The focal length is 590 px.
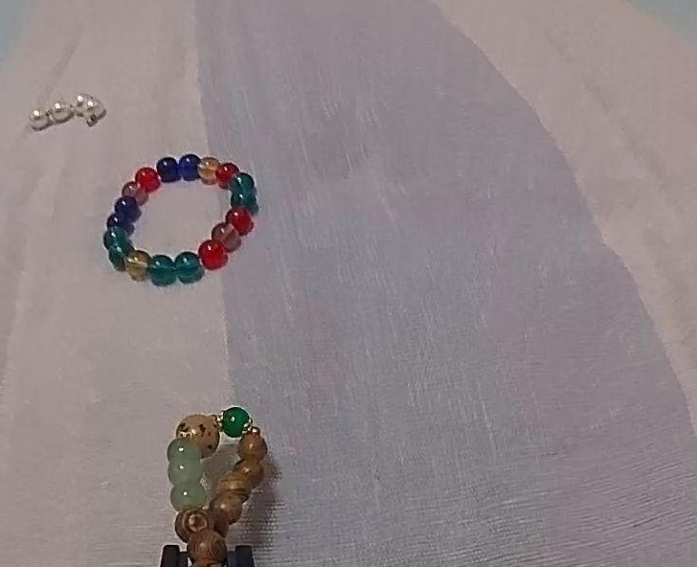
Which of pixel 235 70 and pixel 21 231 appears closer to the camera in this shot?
pixel 21 231

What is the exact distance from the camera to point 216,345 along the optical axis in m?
0.188

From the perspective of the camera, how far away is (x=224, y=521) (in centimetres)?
12.0

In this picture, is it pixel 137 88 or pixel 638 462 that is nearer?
pixel 638 462

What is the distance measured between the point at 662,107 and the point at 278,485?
10.60 inches

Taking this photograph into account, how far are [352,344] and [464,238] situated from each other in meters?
0.061

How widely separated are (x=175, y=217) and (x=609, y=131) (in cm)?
20.0

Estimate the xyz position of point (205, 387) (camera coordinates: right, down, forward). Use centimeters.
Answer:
(-4.4, 3.2, 17.8)

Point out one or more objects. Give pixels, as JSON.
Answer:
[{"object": "brown wooden bead bracelet", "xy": [224, 487]}, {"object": "multicoloured bead bracelet", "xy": [183, 218]}]

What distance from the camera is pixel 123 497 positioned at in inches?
6.11

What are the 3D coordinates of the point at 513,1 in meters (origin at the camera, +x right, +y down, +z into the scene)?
(0.117, -0.190, 0.352)

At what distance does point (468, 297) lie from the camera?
197 mm

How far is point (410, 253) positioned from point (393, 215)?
0.78 inches

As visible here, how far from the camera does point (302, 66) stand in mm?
297

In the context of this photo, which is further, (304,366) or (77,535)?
(304,366)

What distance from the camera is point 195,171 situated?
241 millimetres

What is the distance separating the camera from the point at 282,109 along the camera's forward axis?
0.886ft

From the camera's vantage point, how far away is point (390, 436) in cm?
16.7
